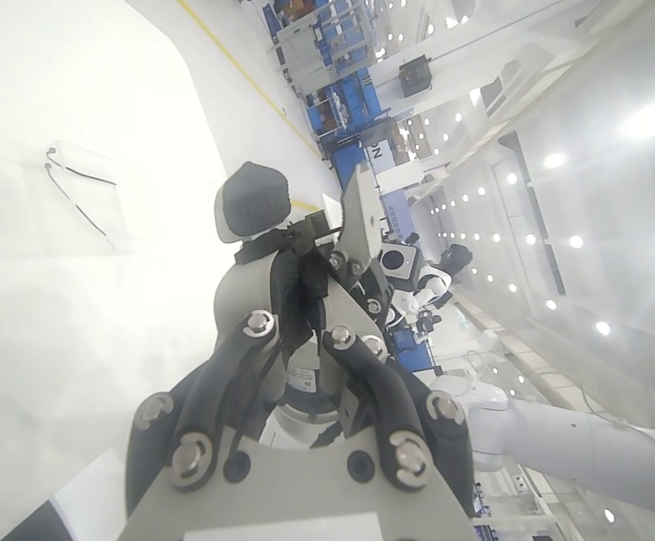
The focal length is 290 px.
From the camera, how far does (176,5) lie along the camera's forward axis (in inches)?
78.83

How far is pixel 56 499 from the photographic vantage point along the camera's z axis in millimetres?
215

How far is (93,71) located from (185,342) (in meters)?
0.374

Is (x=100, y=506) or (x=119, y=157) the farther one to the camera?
(x=119, y=157)

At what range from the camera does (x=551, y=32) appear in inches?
222.65

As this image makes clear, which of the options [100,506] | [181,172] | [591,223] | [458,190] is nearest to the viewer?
[100,506]

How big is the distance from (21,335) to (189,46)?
2.603m

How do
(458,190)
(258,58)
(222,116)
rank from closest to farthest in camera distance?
(222,116) → (258,58) → (458,190)

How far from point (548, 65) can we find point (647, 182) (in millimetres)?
3017

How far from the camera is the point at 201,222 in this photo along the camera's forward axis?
0.483 meters

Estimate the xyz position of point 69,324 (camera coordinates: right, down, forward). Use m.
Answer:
(-0.241, 0.049, 0.251)

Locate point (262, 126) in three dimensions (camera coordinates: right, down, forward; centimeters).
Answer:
(-72.0, -156.4, 302.7)

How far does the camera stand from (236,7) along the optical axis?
3.324 meters

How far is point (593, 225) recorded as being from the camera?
7.448 meters

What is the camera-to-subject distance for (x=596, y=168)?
697.5 centimetres

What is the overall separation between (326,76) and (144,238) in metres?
6.067

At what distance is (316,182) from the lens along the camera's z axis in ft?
15.963

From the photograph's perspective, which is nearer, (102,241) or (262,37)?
(102,241)

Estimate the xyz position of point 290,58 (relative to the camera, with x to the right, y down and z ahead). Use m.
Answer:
(-0.642, -3.482, 4.578)

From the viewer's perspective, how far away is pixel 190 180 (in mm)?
486

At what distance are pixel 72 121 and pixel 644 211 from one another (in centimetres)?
905.2

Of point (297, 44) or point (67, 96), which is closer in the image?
point (67, 96)

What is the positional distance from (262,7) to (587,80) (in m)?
6.927
